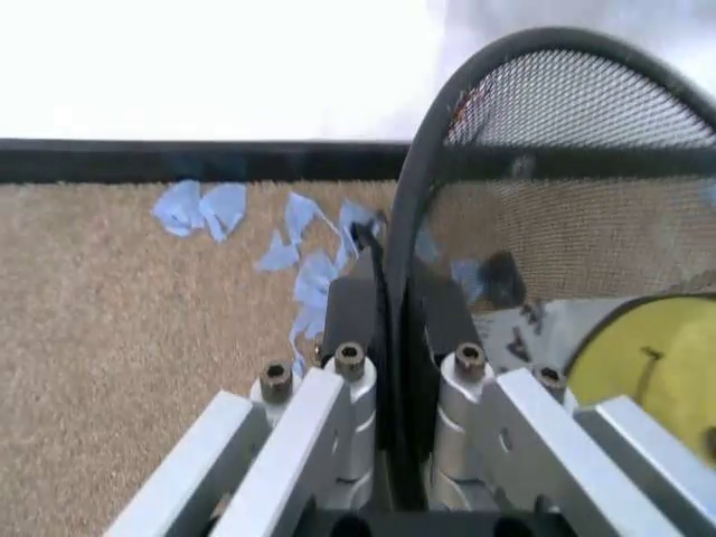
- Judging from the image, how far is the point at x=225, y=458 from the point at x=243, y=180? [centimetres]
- It comes to 41.4 cm.
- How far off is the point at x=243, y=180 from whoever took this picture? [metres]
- I'd say 0.450 m.
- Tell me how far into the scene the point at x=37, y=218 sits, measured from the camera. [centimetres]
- That's 40.6 cm.
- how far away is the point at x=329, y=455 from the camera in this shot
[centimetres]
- Around 7.3 cm.
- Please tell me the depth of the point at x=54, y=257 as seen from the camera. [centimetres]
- Roughly 39.4 cm.
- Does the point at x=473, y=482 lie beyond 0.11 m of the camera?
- no
